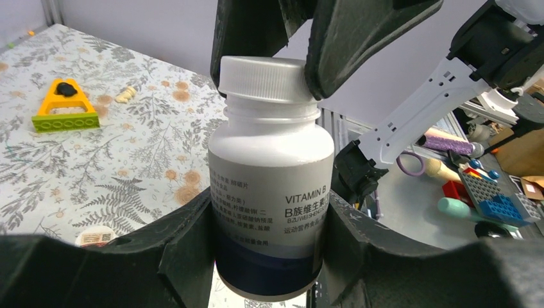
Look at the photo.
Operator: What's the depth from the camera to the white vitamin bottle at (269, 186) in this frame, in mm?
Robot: Somewhere near 94mm.
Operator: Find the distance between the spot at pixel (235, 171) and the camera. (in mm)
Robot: It's 95mm away.
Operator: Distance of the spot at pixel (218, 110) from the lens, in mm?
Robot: Roughly 668mm from the viewpoint.
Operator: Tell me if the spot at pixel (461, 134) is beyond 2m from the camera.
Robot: No
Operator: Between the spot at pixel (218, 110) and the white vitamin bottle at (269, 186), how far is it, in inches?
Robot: roughly 23.7in
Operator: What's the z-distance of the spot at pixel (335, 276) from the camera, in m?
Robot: Roughly 0.106m from the viewpoint.
